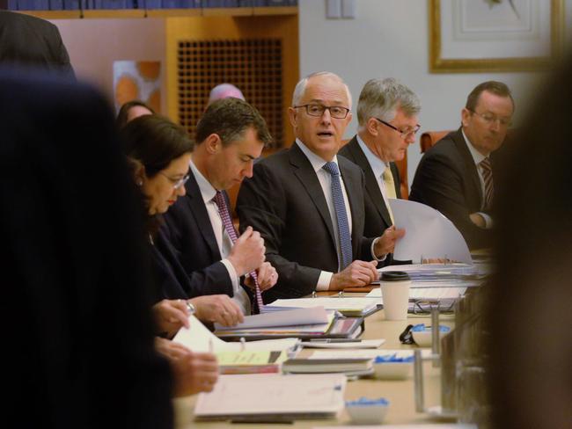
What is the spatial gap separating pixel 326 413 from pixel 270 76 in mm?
11385

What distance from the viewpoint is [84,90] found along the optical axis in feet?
4.82

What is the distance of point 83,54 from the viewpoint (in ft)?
59.8

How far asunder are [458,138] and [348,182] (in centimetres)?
213

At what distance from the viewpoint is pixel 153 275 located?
6.13m

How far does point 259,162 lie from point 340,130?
656mm

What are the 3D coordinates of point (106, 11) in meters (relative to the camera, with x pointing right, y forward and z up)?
(-1.27, 14.09, 1.44)

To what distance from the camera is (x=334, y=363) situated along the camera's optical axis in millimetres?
4352

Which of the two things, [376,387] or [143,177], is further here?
[143,177]

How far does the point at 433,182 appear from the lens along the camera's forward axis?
10875 mm

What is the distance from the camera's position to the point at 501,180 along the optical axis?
86 centimetres

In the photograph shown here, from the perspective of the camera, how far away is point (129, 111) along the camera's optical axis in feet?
37.8

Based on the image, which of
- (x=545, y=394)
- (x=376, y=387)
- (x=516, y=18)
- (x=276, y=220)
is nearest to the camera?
(x=545, y=394)

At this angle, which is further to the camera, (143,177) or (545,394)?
(143,177)

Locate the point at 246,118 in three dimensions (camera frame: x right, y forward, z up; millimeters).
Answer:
(-155, 7855, 380)

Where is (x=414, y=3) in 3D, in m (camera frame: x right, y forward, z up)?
(0.93, 14.50, 1.54)

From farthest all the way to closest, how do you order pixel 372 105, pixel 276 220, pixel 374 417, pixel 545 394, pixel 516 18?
pixel 516 18, pixel 372 105, pixel 276 220, pixel 374 417, pixel 545 394

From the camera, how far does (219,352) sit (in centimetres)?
479

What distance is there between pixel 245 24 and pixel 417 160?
1.64 m

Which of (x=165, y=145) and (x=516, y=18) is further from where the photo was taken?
(x=516, y=18)

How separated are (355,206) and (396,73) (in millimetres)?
5471

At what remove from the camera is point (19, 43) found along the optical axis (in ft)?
19.6

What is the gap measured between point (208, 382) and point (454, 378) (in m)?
0.43
